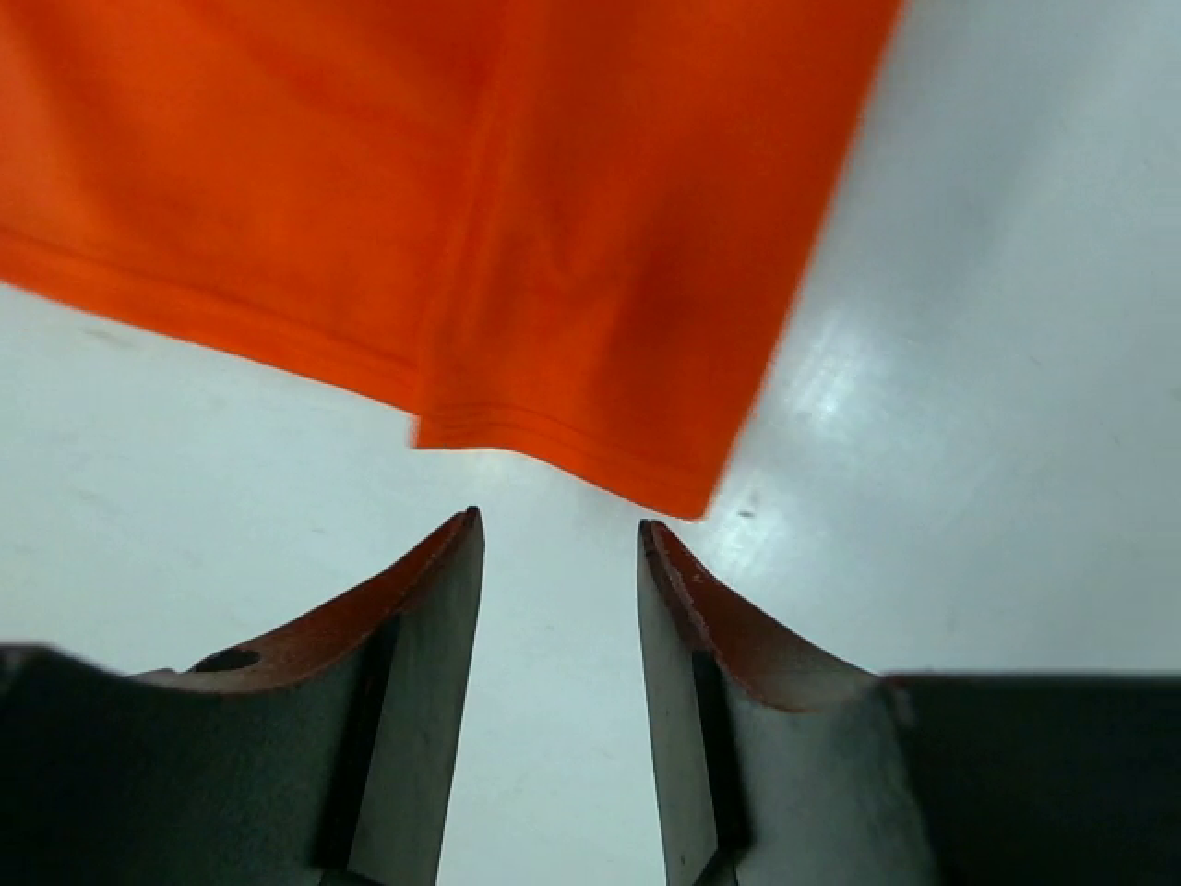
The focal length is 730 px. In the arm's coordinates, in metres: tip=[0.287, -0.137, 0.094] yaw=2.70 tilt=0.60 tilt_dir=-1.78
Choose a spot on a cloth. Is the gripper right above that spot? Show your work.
Cloth: at (523, 222)
Where the gripper would land: (610, 430)
Gap right in the picture: about -0.025 m
Gap up in the picture: about 0.061 m
Picture right, in the arm's axes = (cos(yaw), sin(yaw)) = (cos(2.70), sin(2.70)) = (-0.904, 0.427)
Picture up, in the arm's axes = (-sin(yaw), cos(yaw)) = (-0.427, -0.904)
Move = gap right * picture right + gap up * picture up = -0.025 * (-0.904, 0.427) + 0.061 * (-0.427, -0.904) = (-0.003, -0.066) m
New position = tip + move = (0.287, -0.137) + (-0.003, -0.066) = (0.284, -0.203) m
Distance to move = sqrt((-0.003)^2 + (-0.066)^2) = 0.066 m
Lined up (within 0.02 m)? 0.066 >= 0.02, so no
